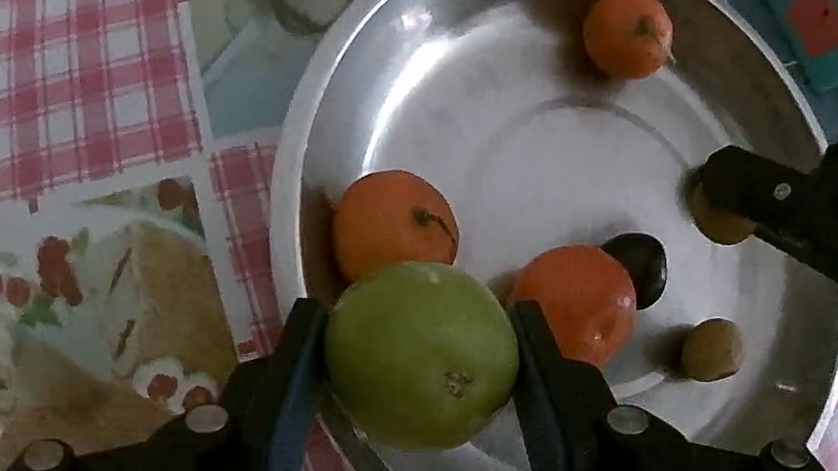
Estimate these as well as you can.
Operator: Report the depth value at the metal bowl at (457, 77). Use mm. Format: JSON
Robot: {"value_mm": 203}
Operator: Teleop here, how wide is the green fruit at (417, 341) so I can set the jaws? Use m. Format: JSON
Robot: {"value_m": 0.037}
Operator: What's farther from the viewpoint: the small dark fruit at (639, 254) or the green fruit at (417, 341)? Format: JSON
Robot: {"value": "small dark fruit"}
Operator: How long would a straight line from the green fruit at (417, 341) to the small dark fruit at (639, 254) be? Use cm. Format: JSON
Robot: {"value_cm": 10.9}
